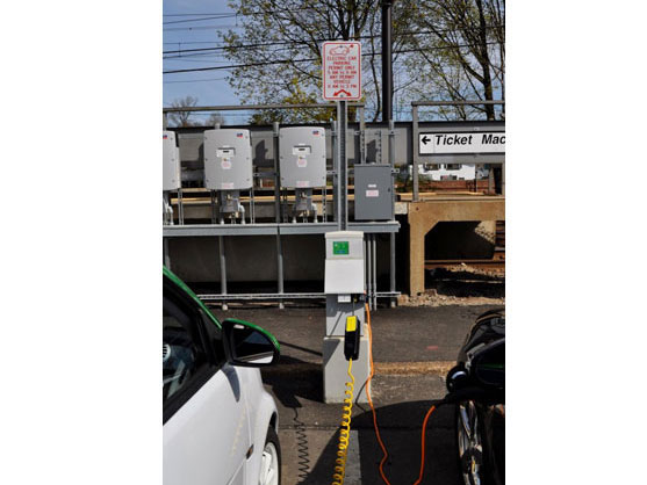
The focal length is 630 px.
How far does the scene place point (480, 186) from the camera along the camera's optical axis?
61.1 feet

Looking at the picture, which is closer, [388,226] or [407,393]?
[407,393]

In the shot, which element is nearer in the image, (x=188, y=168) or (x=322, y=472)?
(x=322, y=472)

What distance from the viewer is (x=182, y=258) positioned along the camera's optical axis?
970 cm

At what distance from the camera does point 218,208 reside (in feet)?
29.0

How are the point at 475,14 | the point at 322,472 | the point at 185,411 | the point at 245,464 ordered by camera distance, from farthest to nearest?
the point at 475,14
the point at 322,472
the point at 245,464
the point at 185,411

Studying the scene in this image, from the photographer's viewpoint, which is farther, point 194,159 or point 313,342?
point 194,159

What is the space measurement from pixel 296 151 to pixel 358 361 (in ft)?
13.0

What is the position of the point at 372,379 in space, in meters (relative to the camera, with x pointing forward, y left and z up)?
(5.71, -0.44, -1.25)

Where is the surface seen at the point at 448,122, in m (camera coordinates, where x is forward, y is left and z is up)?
(8.60, -1.71, 1.64)

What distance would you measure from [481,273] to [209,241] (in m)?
4.71

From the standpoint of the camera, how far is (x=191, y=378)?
219 cm

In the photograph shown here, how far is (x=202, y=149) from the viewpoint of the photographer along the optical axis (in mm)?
8937

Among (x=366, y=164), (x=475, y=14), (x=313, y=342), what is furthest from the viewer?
(x=475, y=14)

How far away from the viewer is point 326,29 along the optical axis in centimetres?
1797

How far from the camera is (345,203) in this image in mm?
5708

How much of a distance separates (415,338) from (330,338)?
2092 mm

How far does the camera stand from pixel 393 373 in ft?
19.1

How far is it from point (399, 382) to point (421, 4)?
44.1ft

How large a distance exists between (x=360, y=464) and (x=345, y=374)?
44.6 inches

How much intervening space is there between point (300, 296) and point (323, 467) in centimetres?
452

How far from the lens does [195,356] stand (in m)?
2.35

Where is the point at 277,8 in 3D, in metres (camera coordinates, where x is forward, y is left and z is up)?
(17.63, 1.29, 6.52)
